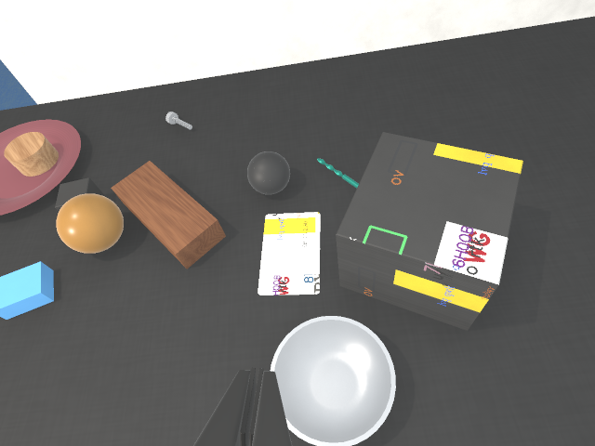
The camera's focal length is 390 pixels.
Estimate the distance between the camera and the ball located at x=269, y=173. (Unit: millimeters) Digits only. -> 368
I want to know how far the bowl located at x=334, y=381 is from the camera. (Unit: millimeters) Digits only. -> 288
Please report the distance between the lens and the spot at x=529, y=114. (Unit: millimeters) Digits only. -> 419
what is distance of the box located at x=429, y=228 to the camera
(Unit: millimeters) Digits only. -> 259
